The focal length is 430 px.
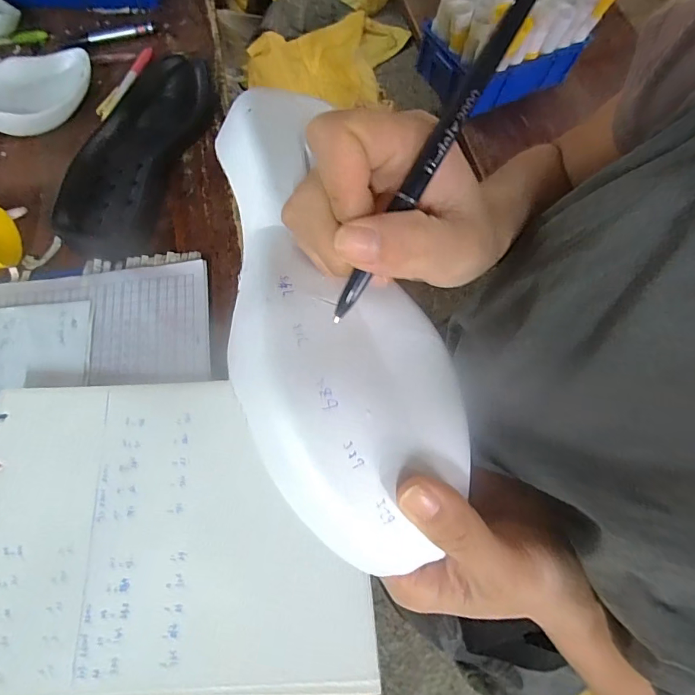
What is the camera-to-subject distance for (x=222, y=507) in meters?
0.33

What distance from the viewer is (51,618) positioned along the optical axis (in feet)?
0.94

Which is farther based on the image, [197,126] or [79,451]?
[197,126]

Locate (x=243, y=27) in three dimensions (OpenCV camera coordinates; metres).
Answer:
(-0.300, -0.906, 1.089)

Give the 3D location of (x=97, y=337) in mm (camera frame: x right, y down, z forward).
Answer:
(-241, -11, 376)

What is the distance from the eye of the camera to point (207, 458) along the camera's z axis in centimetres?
34.2

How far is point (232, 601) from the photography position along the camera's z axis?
30.8 cm

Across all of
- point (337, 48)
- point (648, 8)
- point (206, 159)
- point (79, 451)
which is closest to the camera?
point (79, 451)

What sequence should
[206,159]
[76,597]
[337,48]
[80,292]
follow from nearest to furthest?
1. [76,597]
2. [80,292]
3. [206,159]
4. [337,48]

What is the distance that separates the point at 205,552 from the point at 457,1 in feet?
5.21

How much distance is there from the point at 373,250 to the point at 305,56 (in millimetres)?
1229

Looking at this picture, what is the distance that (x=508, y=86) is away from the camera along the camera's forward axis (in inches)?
55.78

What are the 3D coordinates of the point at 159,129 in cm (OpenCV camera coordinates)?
(-22.8, -26.3, 46.0)

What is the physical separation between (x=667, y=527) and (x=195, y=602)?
0.919 feet

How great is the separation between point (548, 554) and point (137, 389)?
30.7cm

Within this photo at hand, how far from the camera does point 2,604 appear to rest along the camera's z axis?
11.06 inches

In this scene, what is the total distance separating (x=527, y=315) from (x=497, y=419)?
2.25 inches

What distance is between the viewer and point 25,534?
298 mm

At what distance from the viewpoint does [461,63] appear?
4.542ft

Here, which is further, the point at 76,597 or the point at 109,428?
the point at 109,428

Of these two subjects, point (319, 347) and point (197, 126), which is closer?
point (319, 347)

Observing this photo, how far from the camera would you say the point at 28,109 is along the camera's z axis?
0.44m

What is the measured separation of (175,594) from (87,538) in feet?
0.26
